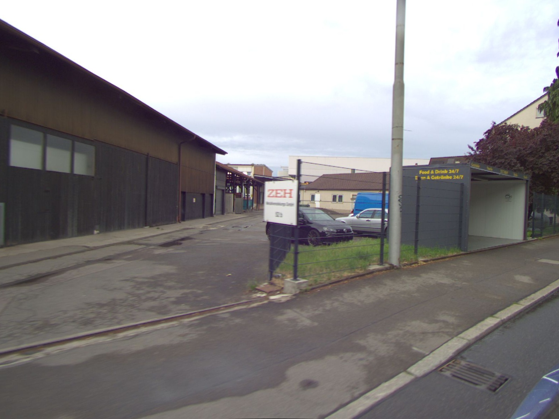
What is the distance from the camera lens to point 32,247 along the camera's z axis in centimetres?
1057

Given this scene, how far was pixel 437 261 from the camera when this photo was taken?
8.13m

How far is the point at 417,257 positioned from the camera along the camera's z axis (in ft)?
26.2

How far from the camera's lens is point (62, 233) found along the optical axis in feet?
41.7

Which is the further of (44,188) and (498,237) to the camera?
(498,237)

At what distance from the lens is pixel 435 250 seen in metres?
8.79

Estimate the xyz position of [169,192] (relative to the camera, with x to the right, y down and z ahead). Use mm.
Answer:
(-7002, -1038, 21983)

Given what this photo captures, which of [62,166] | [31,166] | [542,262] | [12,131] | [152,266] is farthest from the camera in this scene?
[62,166]

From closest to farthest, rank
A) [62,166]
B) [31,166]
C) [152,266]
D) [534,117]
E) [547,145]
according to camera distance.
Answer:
1. [152,266]
2. [31,166]
3. [62,166]
4. [547,145]
5. [534,117]

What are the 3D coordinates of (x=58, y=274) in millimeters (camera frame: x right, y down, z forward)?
(-4801, 1349, 7484)

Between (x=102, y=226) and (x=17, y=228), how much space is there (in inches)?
177

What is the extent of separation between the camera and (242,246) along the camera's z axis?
12.6 m

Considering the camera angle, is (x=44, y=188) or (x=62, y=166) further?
(x=62, y=166)

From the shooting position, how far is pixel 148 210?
63.4 ft

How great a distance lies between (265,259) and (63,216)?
8300 millimetres

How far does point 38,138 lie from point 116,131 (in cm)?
465

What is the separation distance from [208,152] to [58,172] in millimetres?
18209

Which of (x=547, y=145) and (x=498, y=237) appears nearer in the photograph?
(x=498, y=237)

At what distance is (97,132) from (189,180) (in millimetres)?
11454

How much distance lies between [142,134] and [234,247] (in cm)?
988

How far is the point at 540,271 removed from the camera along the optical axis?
7728mm

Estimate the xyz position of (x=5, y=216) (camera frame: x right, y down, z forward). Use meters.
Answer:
(-8.21, 0.19, 10.29)

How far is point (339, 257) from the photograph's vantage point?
8054 mm
